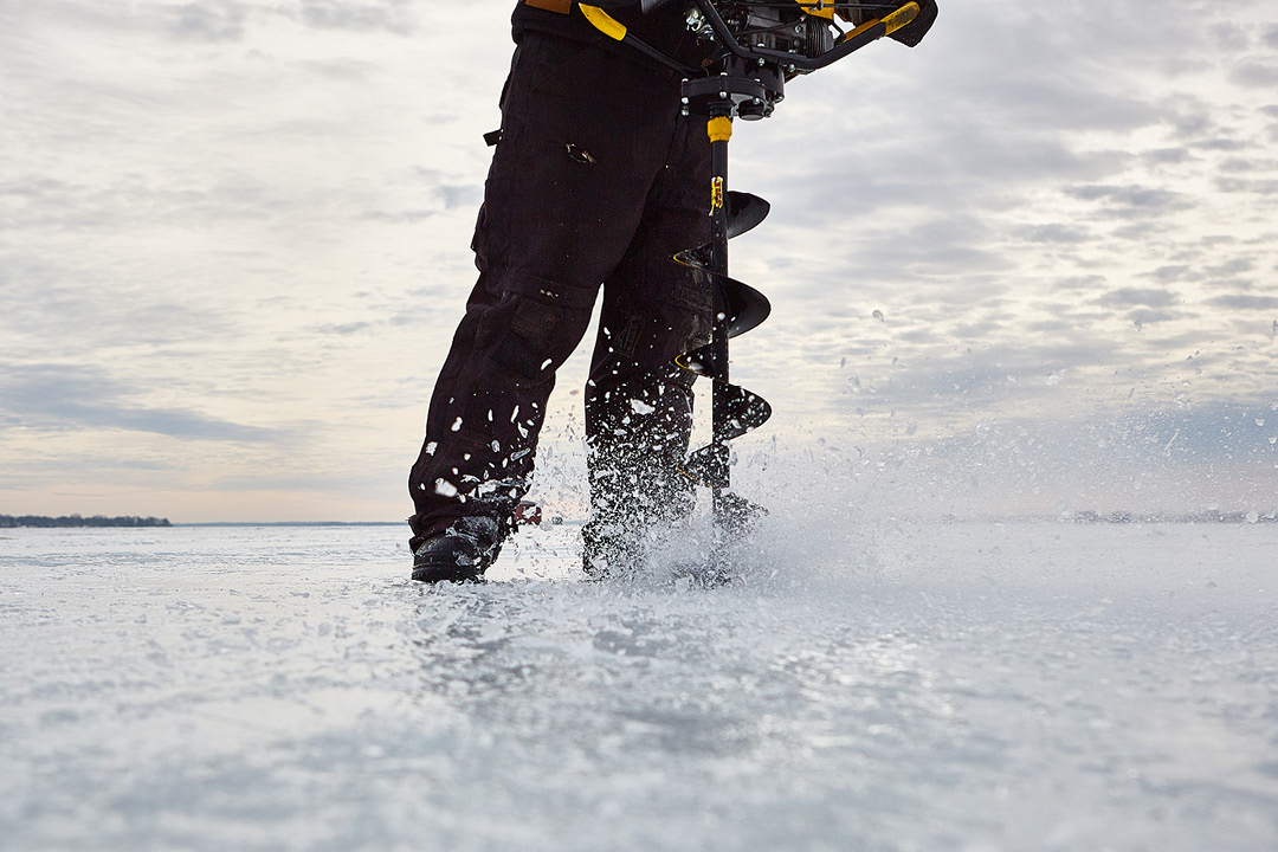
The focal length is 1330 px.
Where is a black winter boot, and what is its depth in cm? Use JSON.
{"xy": [458, 552], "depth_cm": 245.8}
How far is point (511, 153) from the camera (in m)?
2.660
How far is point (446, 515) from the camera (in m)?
2.547
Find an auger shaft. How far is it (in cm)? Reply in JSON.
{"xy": [722, 305], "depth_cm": 258.8}
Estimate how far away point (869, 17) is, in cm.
260.4
